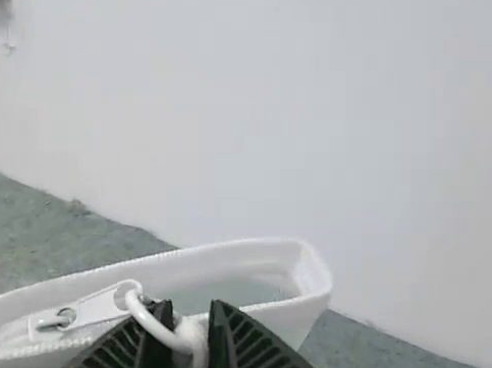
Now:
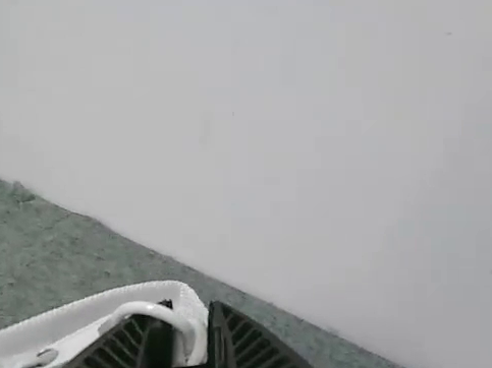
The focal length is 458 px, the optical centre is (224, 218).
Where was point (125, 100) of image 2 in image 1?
[174, 118]
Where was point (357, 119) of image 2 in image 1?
[380, 118]
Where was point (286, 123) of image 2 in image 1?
[317, 127]
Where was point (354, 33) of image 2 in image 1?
[373, 44]
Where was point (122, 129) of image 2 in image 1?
[171, 144]
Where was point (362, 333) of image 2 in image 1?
[397, 324]
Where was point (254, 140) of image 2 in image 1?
[288, 145]
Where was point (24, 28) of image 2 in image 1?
[88, 63]
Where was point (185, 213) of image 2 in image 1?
[227, 217]
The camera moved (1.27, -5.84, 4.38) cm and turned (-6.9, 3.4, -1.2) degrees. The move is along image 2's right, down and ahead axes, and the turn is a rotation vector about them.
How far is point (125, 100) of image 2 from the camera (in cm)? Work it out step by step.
Match in image 1: (174, 118)
Lens distortion: small
With the camera's turn undone = (174, 118) rotated by (6.9, -3.4, 1.2) degrees = (147, 56)
Parallax in y = 56 - 100 = -44 px
Pixels from centre = 56 - 218 = -162 px
Depth = (focal length * move down - pixels from centre * move ahead) / parallax = (458 * (-5.84) - (-162) * 4.38) / (-44) = (-2674.72 - (-709.56)) / (-44) = -1965.16 / (-44) = 44.7 cm
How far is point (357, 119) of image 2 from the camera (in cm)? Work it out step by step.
Match in image 1: (380, 118)
Lens distortion: small
With the camera's turn undone = (380, 118) rotated by (6.9, -3.4, 1.2) degrees = (358, 64)
Parallax in y = 64 - 119 = -55 px
Pixels from centre = 64 - 218 = -154 px
Depth = (focal length * move down - pixels from centre * move ahead) / parallax = (458 * (-5.84) - (-154) * 4.38) / (-55) = (-2674.72 - (-674.52)) / (-55) = -2000.2 / (-55) = 36.4 cm
